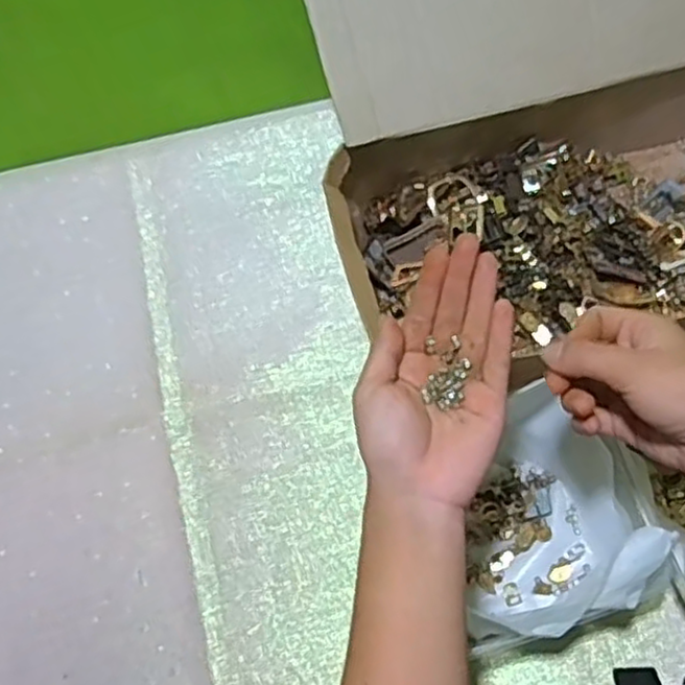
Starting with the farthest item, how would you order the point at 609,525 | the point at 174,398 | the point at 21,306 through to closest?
the point at 21,306 → the point at 174,398 → the point at 609,525

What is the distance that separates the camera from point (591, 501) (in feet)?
1.729

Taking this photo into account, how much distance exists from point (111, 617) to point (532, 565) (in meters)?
0.307

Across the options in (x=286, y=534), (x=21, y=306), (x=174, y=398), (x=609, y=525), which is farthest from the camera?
(x=21, y=306)

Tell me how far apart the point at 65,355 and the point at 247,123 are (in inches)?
10.22

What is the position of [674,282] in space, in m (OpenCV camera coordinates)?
(0.258, -0.046, 0.562)

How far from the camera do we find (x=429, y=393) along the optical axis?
0.405 meters

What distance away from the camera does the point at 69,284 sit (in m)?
0.707

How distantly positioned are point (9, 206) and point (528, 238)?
18.37 inches

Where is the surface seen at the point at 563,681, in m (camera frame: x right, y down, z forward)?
(0.153, 0.237, 0.495)

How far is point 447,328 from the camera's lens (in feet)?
1.353

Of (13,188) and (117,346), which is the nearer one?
(117,346)

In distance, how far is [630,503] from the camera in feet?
1.578

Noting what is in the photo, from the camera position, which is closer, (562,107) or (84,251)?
(562,107)

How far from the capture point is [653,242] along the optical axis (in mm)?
578

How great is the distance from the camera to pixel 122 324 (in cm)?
68.1

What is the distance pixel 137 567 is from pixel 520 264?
14.49 inches

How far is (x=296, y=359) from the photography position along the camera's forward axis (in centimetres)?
63.6

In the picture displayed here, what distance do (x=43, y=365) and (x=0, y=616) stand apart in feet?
0.656

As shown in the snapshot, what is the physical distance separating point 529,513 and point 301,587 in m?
0.177

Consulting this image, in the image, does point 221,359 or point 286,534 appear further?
point 221,359

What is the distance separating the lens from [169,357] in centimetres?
65.8

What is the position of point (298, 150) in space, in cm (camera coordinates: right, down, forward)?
(-3.4, -16.7, 71.0)
